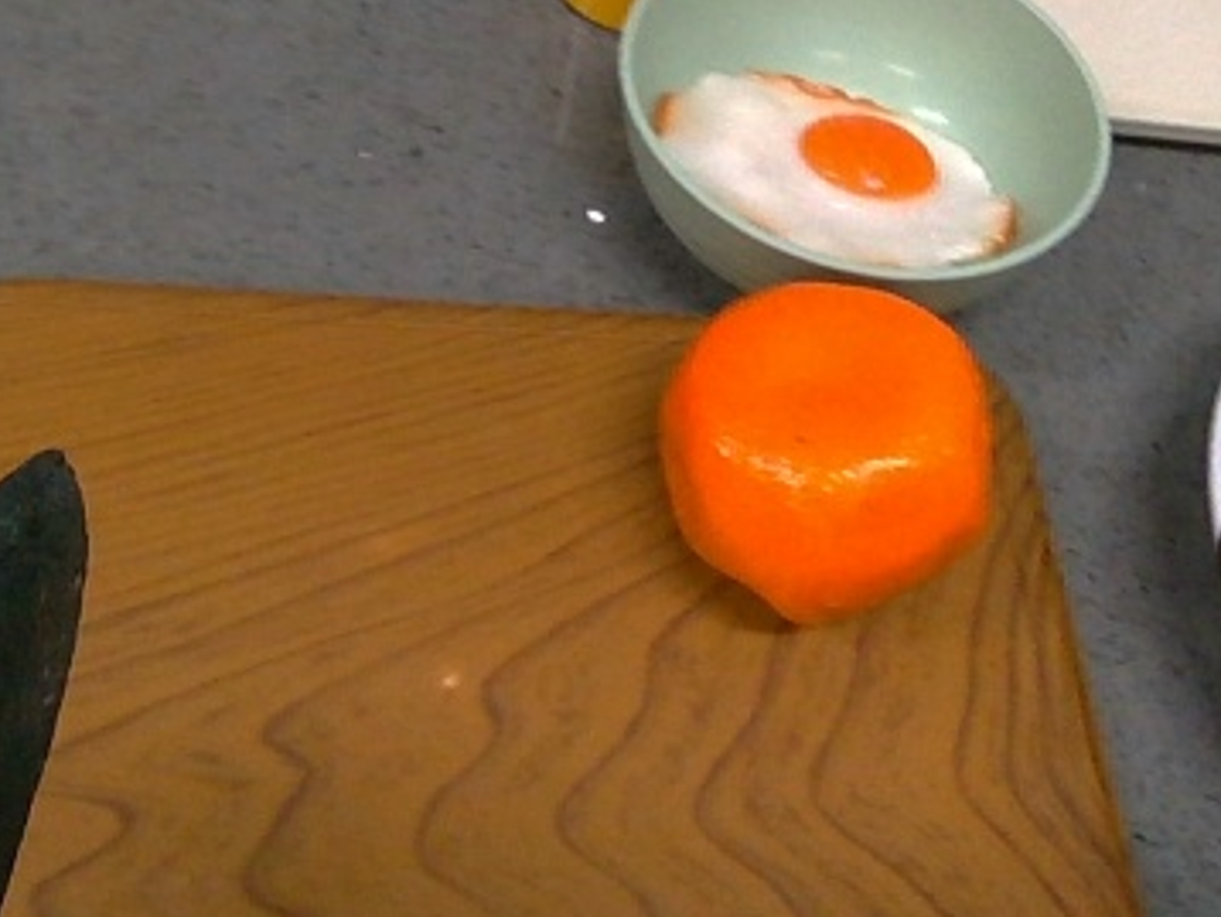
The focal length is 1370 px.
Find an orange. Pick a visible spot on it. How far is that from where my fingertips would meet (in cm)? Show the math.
Where the fingertips would meet: at (654, 505), depth ≈ 10.2 cm
Orange: at (827, 407), depth ≈ 29.4 cm
Ahead = object depth − fingertip depth = 29.4 − 10.2 = 19.2 cm
Right of the fingertips ≈ 5.7 cm
Down from the fingertips ≈ 1.4 cm
Distance = √(ahead² + right² + down²) = √(19.2² + 5.7² + 1.4²) = 20.1 cm
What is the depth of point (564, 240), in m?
0.401
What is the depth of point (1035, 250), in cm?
34.3
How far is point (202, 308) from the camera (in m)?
0.361
